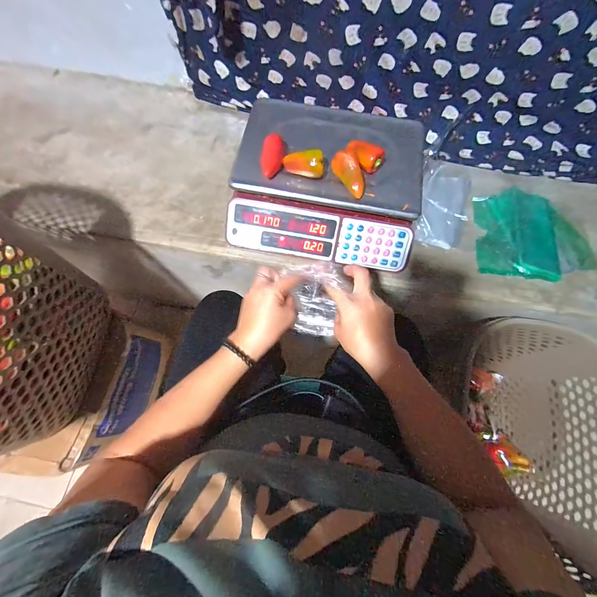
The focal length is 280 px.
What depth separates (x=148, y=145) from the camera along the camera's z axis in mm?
639

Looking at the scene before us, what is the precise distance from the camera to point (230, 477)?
0.196 metres

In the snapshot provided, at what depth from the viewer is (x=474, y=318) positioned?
0.590m

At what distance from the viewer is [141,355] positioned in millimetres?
726

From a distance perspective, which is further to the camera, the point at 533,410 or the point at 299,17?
the point at 533,410

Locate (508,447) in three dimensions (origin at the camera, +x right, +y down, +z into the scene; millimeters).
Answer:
(555, 393, 751)

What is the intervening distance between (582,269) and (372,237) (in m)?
0.435

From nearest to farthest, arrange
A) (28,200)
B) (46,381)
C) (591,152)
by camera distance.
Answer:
(46,381) < (28,200) < (591,152)

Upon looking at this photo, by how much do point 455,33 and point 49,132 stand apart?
856mm

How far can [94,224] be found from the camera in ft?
1.918

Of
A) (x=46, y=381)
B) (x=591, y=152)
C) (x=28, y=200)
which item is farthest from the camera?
(x=591, y=152)

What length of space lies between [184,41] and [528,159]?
2.636 ft

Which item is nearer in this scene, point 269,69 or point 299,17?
point 299,17

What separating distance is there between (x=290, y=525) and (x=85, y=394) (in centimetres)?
64.3

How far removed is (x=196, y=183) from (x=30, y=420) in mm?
528

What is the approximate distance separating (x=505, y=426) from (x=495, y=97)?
83.7 cm

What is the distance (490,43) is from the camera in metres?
0.510

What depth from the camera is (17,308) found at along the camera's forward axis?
40.1 centimetres

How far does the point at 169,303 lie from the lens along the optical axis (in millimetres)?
837

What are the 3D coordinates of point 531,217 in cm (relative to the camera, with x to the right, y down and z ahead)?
(48.1, -16.7, 58.6)

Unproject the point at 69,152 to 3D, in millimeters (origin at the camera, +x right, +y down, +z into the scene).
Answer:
(-505, -321, 625)

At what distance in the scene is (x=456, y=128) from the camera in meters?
0.648

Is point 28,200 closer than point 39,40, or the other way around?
point 28,200
